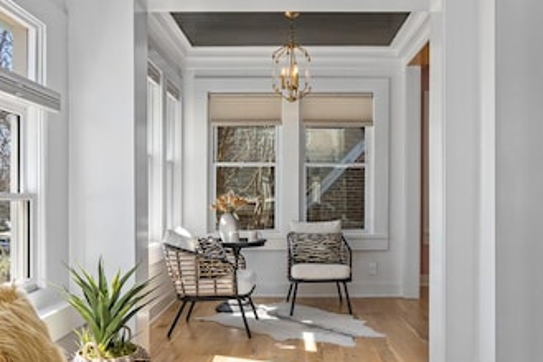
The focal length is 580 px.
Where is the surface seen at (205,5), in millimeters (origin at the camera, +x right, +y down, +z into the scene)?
(-414, -1108, 3687)

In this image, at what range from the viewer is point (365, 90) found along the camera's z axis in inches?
249

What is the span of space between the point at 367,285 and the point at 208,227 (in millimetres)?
1854

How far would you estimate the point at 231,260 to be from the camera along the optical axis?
187 inches

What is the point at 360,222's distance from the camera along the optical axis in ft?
21.3

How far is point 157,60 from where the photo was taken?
5299 millimetres

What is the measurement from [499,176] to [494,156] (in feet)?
0.37

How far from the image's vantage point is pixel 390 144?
635 cm

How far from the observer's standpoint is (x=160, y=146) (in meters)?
5.56

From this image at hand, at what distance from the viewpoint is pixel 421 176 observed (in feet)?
20.9

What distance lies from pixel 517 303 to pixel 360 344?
5.31 feet

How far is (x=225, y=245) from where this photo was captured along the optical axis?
5.15 metres

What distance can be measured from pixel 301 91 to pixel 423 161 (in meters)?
1.66

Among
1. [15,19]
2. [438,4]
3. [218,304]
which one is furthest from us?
[218,304]

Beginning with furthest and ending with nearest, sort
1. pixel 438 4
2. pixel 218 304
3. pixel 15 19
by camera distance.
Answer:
pixel 218 304 → pixel 438 4 → pixel 15 19

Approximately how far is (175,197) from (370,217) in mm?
2146

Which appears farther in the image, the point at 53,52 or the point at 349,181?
the point at 349,181

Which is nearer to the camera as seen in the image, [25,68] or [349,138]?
[25,68]

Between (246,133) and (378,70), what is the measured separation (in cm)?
161

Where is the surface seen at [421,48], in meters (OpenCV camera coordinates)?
(1.41, -1.24, 5.40)

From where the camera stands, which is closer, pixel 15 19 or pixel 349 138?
pixel 15 19

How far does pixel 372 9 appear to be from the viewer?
12.0ft

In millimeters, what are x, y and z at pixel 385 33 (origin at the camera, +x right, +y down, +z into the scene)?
(1092, -1400, 5496)
